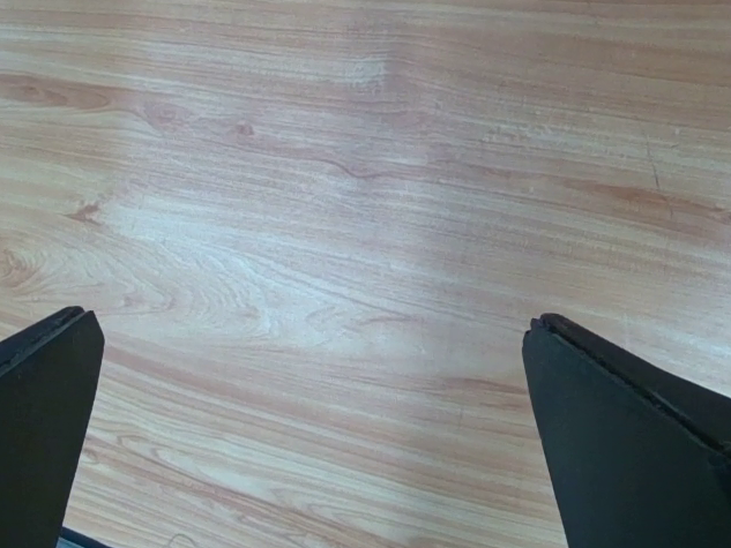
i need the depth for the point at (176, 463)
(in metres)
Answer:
Approx. 0.411 metres.
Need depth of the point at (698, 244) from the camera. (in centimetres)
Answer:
Approx. 29.1 centimetres.
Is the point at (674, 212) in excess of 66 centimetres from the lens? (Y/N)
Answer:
N.
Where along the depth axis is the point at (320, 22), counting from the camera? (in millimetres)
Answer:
Approx. 322 millimetres.
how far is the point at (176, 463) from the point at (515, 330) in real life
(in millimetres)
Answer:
Approx. 207 millimetres.
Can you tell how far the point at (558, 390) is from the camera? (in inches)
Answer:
Approx. 5.2 inches.
